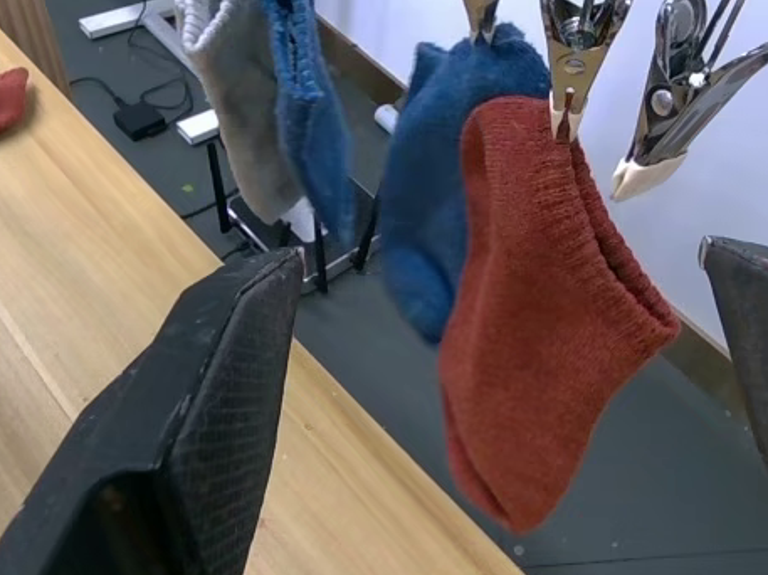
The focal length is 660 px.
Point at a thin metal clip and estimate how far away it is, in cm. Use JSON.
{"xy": [686, 93], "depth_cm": 15.7}
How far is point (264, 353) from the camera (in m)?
0.08
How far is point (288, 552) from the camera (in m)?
0.27
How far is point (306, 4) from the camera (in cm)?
27.2
